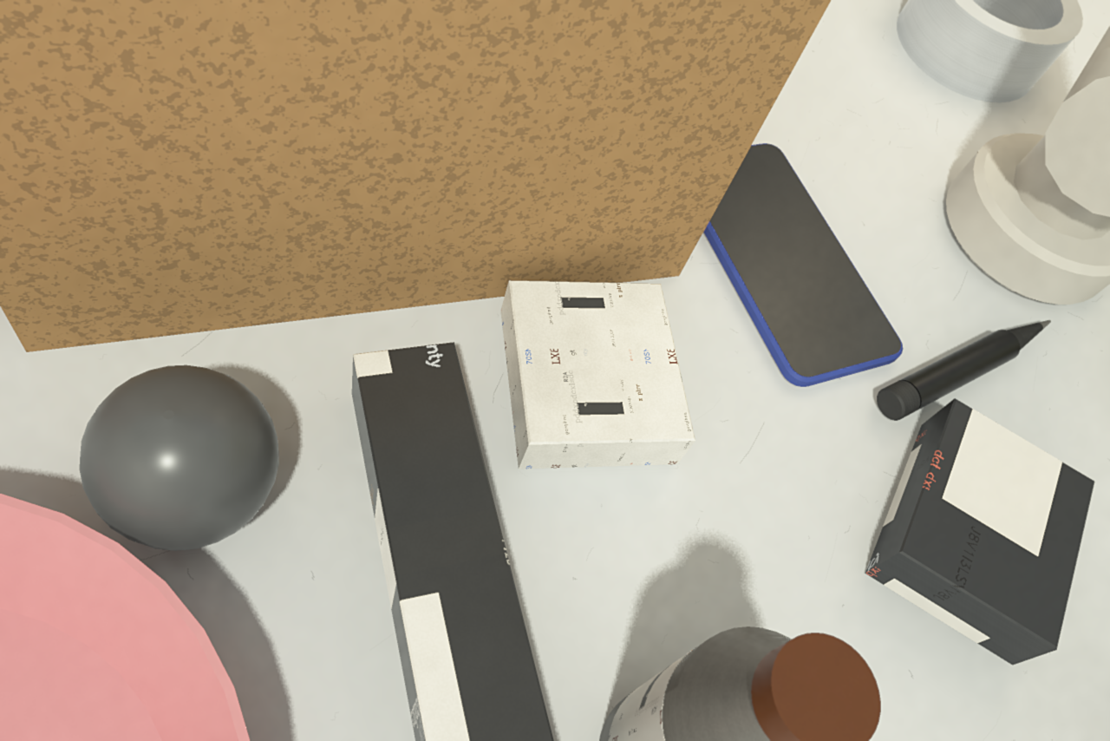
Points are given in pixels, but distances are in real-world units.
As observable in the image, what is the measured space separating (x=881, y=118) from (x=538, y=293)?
0.960 ft

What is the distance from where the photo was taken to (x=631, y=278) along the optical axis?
17.67 inches

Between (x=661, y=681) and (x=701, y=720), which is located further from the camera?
(x=661, y=681)

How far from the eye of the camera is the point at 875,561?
0.391 m

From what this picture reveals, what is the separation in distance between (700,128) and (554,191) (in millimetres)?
64

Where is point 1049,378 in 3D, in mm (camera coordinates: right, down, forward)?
(266, 4, 479)

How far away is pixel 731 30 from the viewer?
31.9 cm

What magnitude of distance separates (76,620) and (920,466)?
0.351 m

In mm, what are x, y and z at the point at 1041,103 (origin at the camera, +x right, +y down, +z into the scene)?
(331, -181, 605)

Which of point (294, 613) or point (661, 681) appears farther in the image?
point (294, 613)

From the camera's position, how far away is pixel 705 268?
1.531 feet

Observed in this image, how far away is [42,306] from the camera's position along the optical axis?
0.345 m

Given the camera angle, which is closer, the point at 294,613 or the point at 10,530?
the point at 10,530

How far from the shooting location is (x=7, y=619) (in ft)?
1.022

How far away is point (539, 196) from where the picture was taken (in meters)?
0.371

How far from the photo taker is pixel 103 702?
0.305 meters

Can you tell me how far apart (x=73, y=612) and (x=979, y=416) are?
38.6 cm

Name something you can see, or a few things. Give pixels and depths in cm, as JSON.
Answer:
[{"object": "marker", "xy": [954, 370], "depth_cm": 44.4}]
